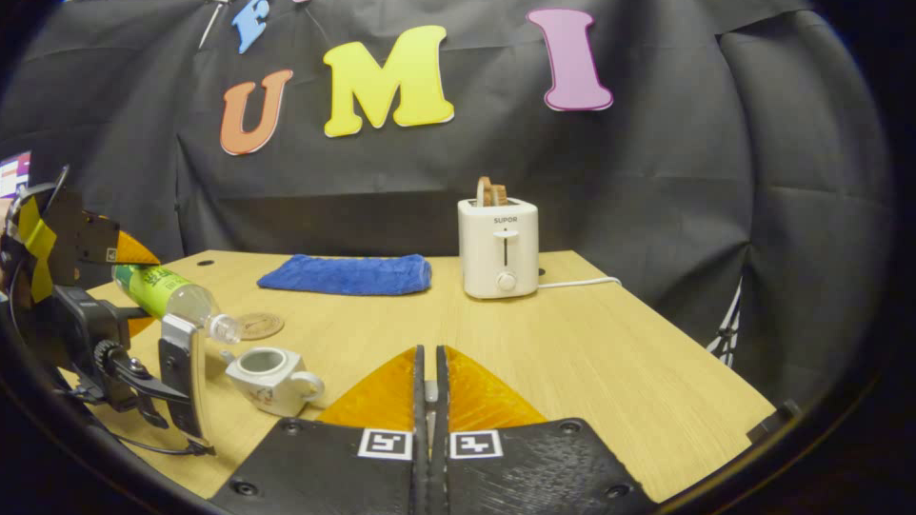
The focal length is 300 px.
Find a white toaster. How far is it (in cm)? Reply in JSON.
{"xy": [497, 227], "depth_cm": 44.9}
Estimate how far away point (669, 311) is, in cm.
53.3
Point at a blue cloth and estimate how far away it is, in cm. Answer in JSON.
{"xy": [358, 275], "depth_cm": 57.7}
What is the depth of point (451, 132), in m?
0.679
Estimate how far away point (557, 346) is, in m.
0.308
